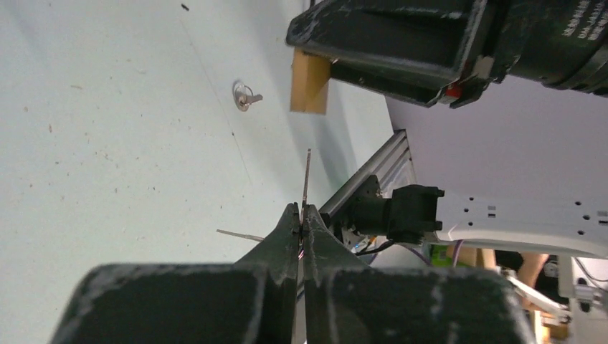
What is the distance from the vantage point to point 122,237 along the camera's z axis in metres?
0.253

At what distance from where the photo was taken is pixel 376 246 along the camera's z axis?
596mm

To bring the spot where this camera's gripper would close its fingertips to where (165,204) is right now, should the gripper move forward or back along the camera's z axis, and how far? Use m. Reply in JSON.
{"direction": "forward", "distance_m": 0.134}

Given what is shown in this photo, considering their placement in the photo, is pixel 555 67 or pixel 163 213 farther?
pixel 163 213

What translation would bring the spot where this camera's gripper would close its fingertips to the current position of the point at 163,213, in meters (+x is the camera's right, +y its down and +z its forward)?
(-0.129, 0.018, 0.132)

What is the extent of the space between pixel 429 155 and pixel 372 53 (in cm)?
65.8

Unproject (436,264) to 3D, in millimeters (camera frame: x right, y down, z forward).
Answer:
(346, 245, 818)

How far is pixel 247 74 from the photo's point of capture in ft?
1.210

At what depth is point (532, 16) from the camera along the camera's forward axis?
0.408 feet

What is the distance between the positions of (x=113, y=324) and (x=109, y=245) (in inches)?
10.20

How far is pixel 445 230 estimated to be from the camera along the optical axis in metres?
0.414

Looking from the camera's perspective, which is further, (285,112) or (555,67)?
(285,112)

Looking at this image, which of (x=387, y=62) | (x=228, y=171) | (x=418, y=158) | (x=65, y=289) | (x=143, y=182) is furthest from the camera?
(x=418, y=158)

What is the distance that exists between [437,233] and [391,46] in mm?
346

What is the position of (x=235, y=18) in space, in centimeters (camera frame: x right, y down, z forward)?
(-8.3, -17.9, 35.8)

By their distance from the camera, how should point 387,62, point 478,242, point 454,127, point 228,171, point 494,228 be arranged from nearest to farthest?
point 387,62
point 228,171
point 494,228
point 478,242
point 454,127

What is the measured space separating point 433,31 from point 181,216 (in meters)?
0.259

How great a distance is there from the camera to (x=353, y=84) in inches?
8.19

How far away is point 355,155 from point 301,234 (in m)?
0.471

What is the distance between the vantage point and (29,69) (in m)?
0.212

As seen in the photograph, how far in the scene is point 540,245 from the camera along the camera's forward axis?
41.5cm

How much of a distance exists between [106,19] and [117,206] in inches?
6.07

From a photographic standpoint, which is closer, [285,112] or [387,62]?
[387,62]

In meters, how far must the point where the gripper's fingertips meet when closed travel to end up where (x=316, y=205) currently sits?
0.317

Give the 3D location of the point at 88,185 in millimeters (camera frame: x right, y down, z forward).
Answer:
(-168, 10, 236)

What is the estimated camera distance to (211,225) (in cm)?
32.1

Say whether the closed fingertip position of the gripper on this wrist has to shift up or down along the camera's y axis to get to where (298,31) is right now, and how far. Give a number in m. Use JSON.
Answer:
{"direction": "up", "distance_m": 0.087}
